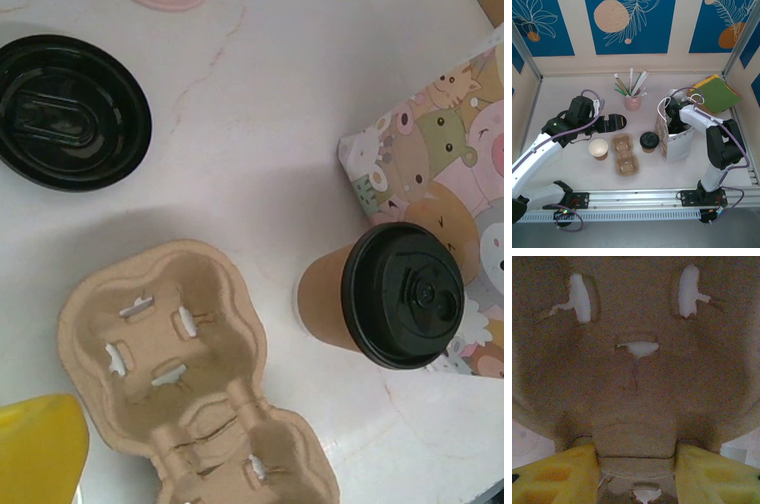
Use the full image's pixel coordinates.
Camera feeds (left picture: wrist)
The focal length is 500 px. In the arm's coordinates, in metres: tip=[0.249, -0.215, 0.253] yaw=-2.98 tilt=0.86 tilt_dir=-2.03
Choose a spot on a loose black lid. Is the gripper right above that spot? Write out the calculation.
Loose black lid: at (60, 112)
Going straight down, the gripper lands at: (114, 372)
Gap right in the picture ≈ -0.038 m
Gap up in the picture ≈ 0.147 m
Picture right, in the arm's axes = (cos(yaw), sin(yaw)) = (cos(-2.98), sin(-2.98)) = (-0.987, -0.161)
Picture up, in the arm's axes = (-sin(yaw), cos(yaw)) = (0.161, -0.987)
Move = gap right × picture right + gap up × picture up = -0.038 × (-0.987, -0.161) + 0.147 × (0.161, -0.987) = (0.061, -0.139) m
Goal = tip + move = (0.249, -0.215) + (0.061, -0.139) = (0.310, -0.354) m
Distance to move = √(0.061² + (-0.139)²) = 0.152 m
Lined up (within 0.02 m)? 0.152 ≥ 0.02, so no
